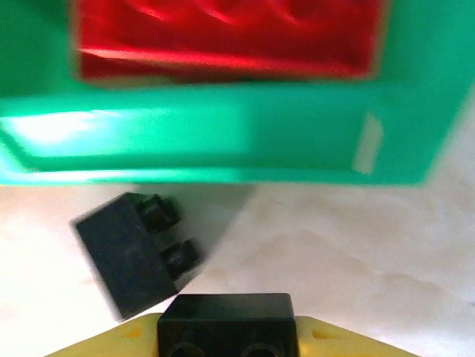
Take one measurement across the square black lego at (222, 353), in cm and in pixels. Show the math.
Actual size ~ 3.0 cm
Edge pixels: (159, 353), (297, 353)
Size in pixels = 297 - 159 = 138 px
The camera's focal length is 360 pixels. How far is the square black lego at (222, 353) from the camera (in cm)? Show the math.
Distance = focal length * actual size / size in pixels = 360 * 3.0 / 138 = 7.8 cm
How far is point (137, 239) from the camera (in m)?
0.100
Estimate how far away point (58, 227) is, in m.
0.138
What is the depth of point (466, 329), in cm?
11.1
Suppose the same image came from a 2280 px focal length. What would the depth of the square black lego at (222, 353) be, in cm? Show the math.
Distance = focal length * actual size / size in pixels = 2280 * 3.0 / 138 = 49.6 cm
